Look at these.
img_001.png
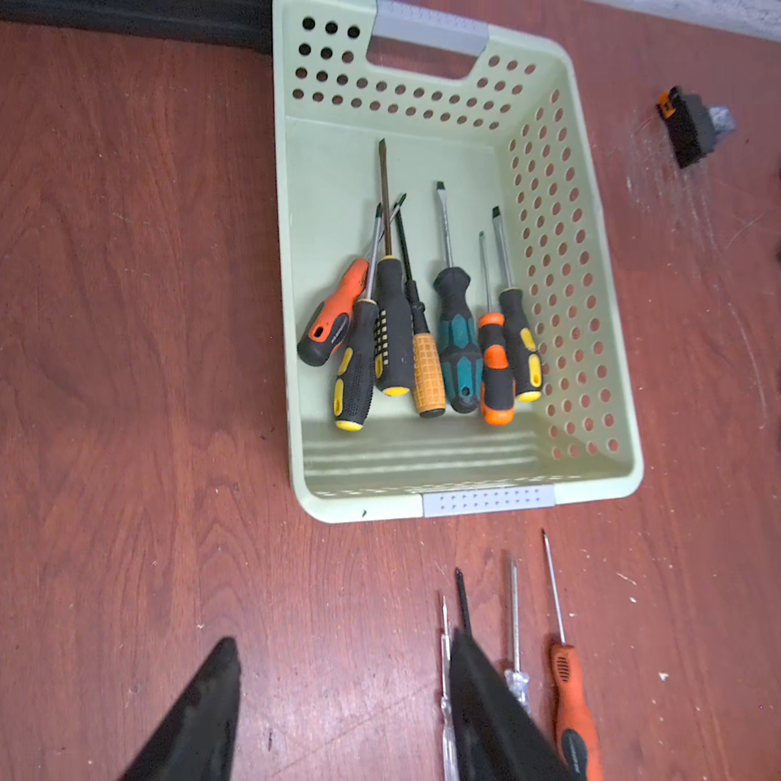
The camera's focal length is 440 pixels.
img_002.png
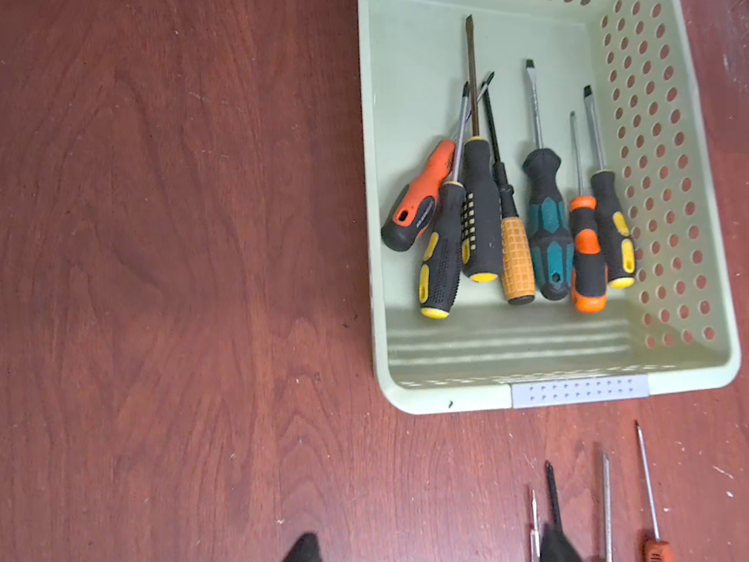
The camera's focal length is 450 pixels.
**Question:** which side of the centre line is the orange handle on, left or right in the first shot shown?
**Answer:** right

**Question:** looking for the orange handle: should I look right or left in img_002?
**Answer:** right

